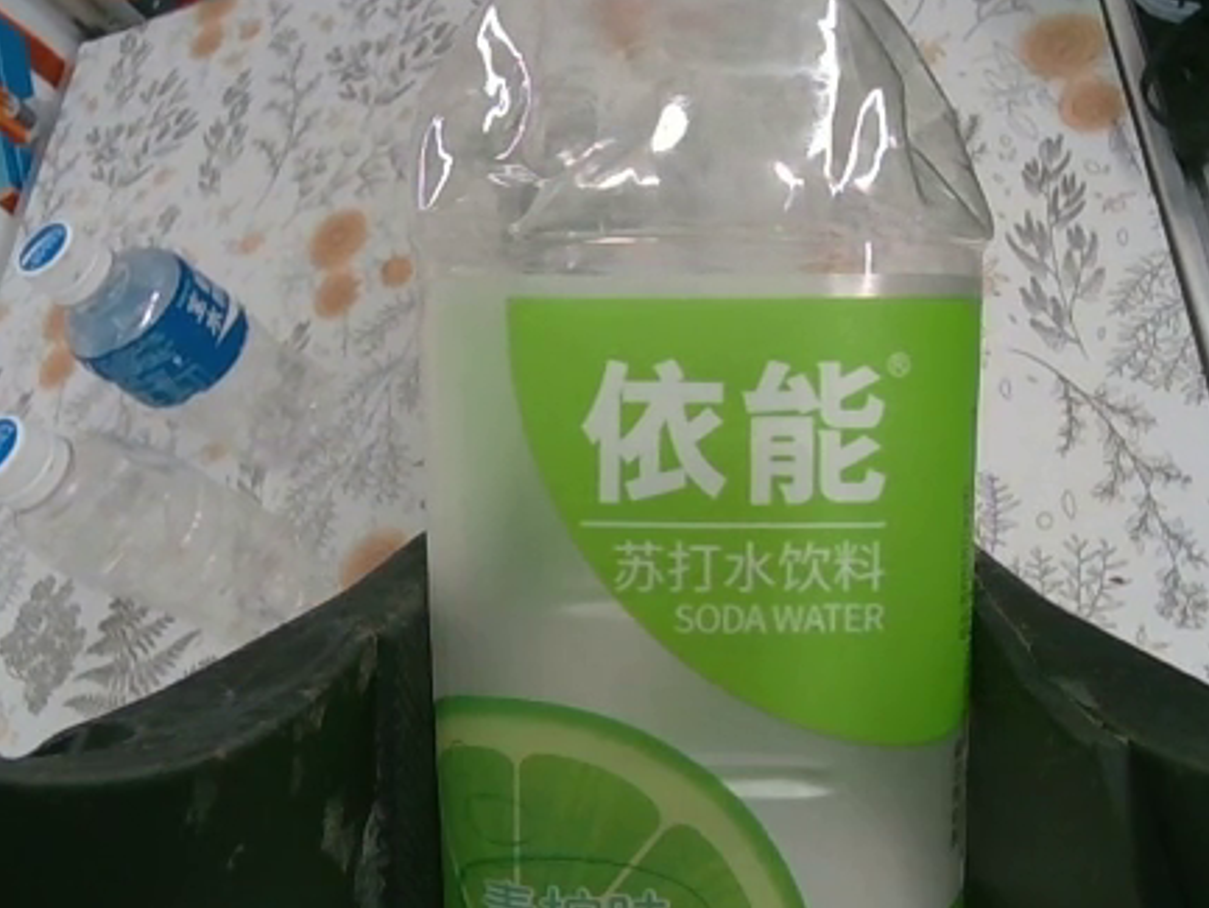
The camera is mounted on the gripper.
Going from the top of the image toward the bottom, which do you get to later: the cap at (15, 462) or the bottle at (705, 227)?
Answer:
the cap
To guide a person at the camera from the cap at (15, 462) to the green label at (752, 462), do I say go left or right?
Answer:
right
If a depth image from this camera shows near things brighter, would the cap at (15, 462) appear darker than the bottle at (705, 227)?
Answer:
yes
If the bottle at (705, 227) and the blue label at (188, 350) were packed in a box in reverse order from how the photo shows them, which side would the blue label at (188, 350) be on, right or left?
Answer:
right
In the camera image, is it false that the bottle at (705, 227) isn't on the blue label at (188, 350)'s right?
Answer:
yes
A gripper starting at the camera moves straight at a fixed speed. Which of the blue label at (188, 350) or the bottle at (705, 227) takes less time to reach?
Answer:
the bottle
